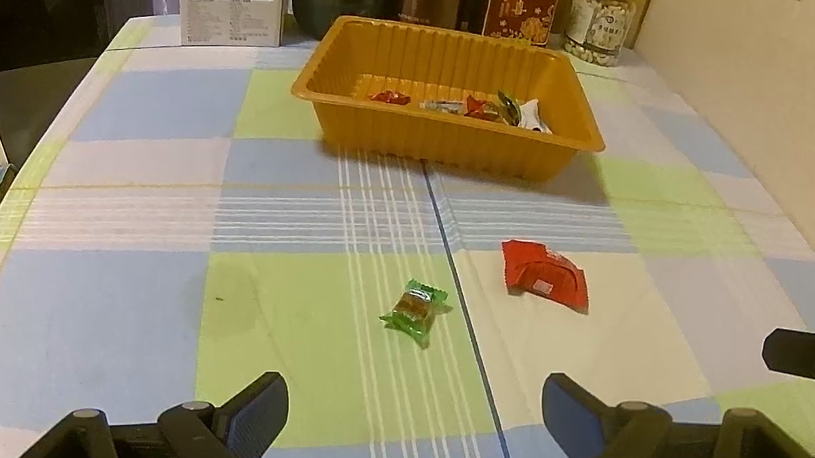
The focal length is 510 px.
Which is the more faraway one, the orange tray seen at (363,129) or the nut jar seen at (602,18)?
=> The nut jar.
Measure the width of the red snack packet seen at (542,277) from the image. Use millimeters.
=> 35 mm.
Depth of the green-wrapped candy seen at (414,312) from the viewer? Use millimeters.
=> 324 mm.
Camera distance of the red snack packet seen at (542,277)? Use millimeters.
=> 358 mm.
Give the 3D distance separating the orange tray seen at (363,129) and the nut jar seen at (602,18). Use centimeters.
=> 47.3 cm.
